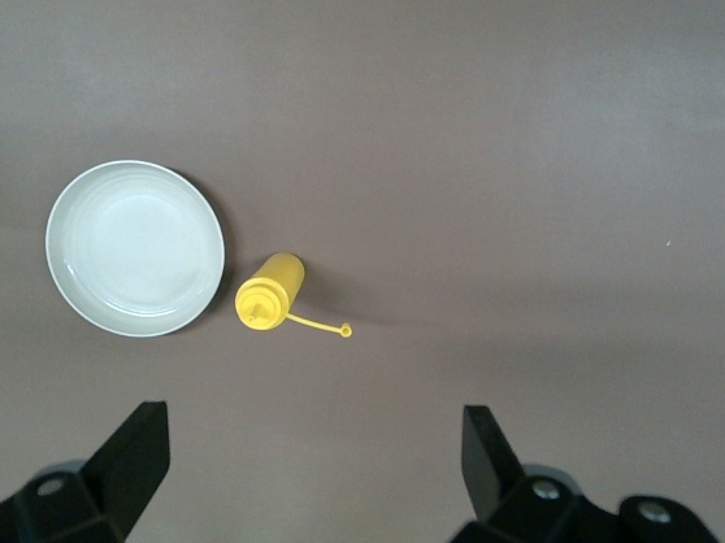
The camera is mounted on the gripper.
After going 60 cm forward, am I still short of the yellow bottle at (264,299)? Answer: no
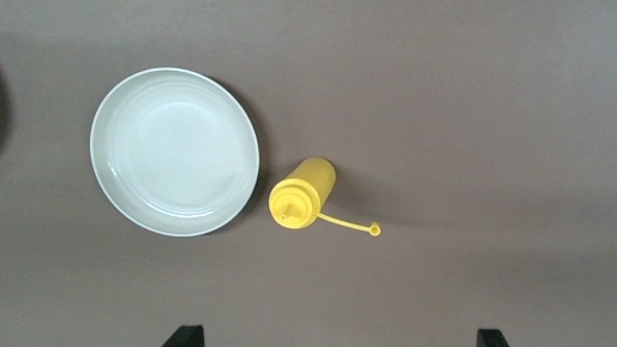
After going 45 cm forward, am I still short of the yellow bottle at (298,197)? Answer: no
